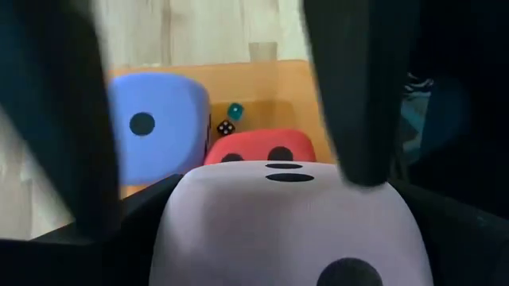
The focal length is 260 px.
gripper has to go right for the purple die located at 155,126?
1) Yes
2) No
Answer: 2
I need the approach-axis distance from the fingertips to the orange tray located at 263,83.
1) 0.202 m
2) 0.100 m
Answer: 1
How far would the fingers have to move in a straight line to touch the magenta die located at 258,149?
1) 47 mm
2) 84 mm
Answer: 2
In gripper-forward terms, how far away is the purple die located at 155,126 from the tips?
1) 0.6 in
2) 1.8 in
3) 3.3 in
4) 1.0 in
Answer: 3
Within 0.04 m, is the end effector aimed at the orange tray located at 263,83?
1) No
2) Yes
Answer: 2
